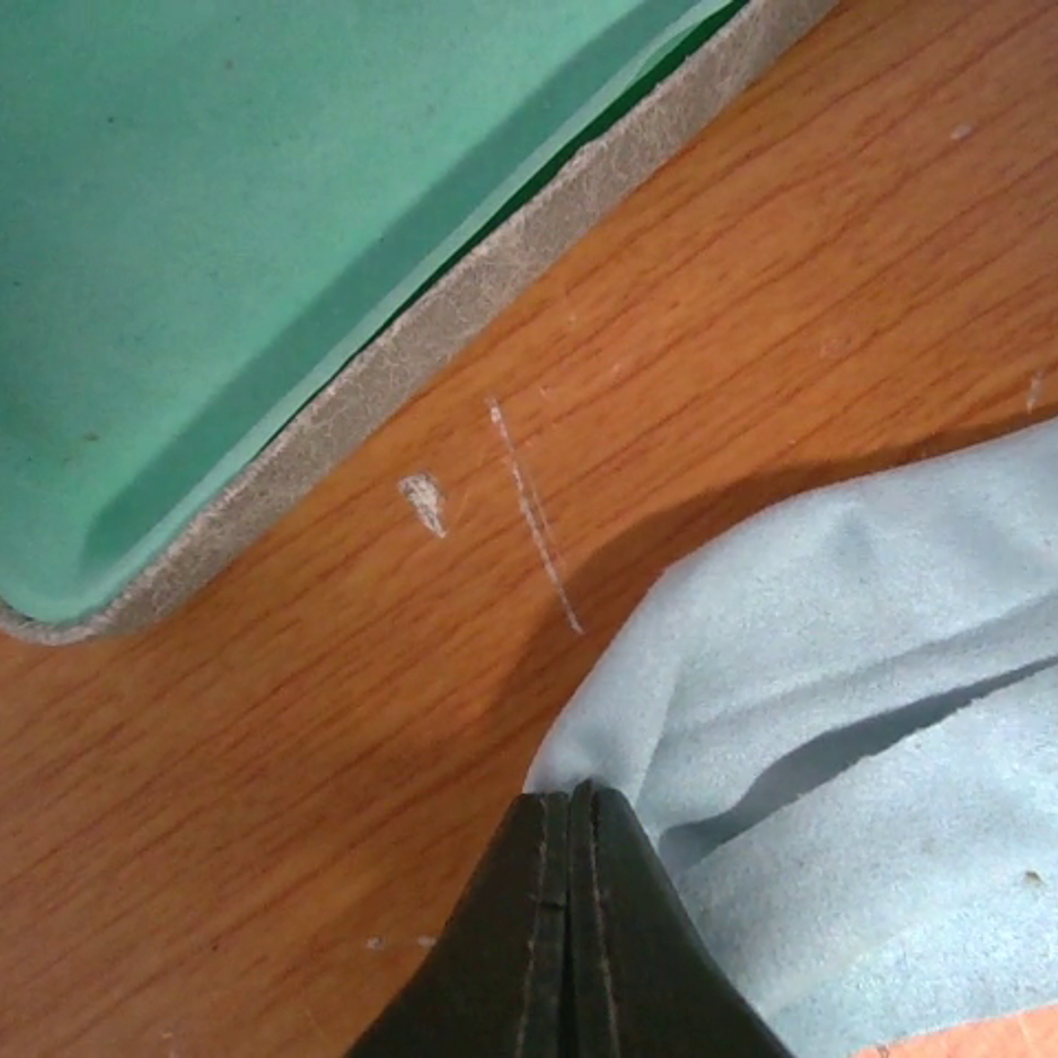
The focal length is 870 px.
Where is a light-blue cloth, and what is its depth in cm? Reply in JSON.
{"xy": [929, 732], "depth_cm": 9.9}
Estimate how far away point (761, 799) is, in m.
0.098
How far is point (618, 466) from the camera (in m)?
0.105
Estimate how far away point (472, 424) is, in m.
0.104
